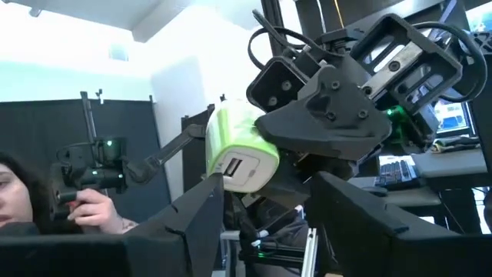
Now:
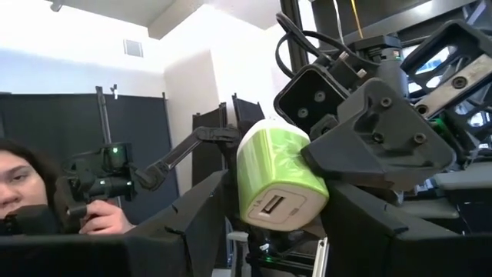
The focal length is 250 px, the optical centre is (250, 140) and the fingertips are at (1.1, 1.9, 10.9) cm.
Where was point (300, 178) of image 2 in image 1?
[253, 143]
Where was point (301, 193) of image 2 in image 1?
[255, 155]
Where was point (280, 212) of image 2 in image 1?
[240, 174]
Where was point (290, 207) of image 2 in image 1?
[248, 169]
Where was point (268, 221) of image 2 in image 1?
[232, 184]
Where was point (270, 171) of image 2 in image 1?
[227, 137]
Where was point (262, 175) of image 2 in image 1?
[221, 141]
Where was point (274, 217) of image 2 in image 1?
[236, 179]
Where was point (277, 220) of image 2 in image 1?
[239, 182]
